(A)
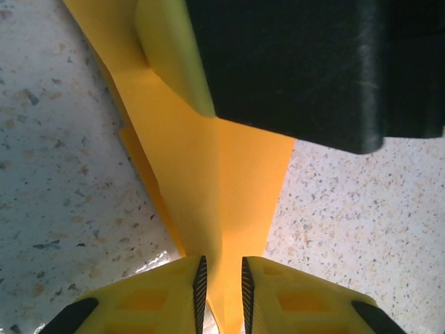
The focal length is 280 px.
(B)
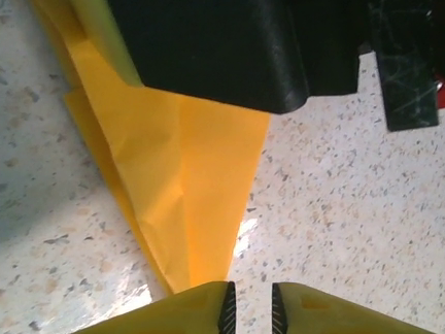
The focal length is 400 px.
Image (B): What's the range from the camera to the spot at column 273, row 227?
approx. 17.0cm
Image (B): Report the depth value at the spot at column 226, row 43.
approx. 7.7cm
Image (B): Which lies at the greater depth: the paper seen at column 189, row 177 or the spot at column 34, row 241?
the paper seen at column 189, row 177
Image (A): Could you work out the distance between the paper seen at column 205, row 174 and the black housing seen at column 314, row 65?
approx. 5.9cm
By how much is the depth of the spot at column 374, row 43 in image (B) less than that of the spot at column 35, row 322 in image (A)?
2.3cm
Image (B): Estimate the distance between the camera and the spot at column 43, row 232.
approx. 12.3cm
